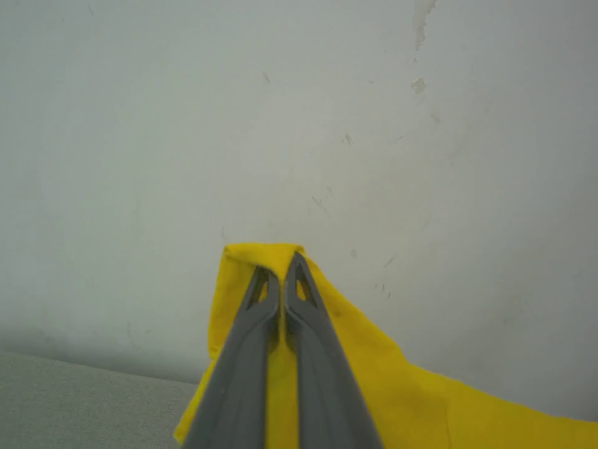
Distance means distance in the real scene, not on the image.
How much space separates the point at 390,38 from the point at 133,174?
1.207 feet

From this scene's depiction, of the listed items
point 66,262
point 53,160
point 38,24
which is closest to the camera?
point 38,24

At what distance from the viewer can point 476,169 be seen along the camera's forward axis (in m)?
0.419

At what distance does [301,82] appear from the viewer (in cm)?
36.4

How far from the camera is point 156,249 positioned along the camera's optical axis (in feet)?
1.539

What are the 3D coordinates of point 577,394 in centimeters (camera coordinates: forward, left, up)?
(65.5, -60.5, -36.9)

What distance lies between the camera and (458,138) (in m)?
0.400

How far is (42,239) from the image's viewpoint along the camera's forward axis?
1.503 ft

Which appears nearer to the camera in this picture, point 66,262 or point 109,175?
point 109,175

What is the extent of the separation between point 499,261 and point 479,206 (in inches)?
4.33

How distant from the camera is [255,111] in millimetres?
377

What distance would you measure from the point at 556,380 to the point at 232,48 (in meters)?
0.849

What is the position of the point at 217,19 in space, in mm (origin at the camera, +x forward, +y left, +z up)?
(333, 92, 229)

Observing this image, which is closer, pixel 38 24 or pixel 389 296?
pixel 38 24

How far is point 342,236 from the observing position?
45.9 centimetres

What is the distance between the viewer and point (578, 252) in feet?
1.571

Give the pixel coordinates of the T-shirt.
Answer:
(393, 386)

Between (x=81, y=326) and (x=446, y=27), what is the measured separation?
0.729m

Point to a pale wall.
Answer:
(146,155)
